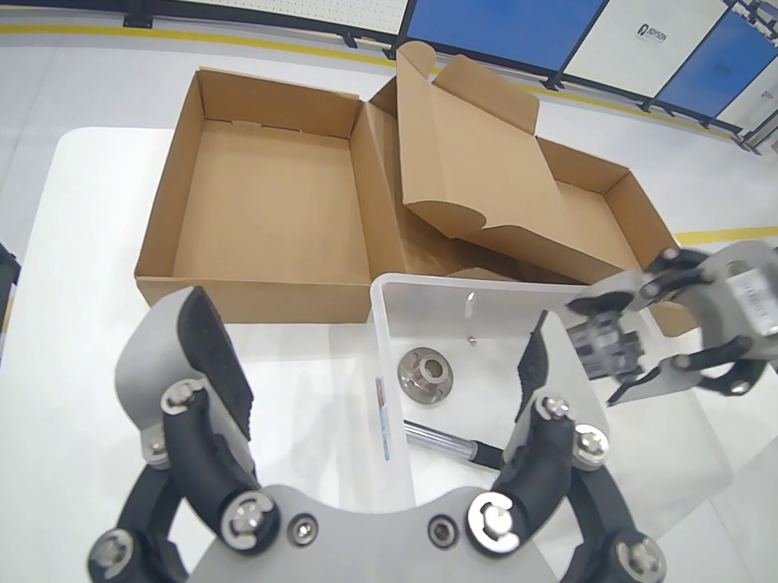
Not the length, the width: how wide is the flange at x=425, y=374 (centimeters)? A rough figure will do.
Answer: about 6 centimeters
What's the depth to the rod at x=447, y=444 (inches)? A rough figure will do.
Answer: about 12 inches
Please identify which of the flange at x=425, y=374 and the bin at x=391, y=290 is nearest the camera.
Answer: the bin
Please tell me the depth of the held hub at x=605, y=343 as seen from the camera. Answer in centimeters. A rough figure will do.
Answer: about 23 centimeters
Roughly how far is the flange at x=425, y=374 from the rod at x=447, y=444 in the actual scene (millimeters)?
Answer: about 65 millimeters
